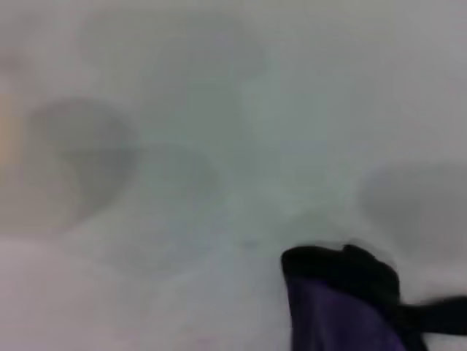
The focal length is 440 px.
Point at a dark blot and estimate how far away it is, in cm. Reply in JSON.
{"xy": [416, 201], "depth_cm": 24.8}
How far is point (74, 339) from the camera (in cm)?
22.6
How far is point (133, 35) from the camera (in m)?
0.271
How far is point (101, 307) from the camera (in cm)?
22.9
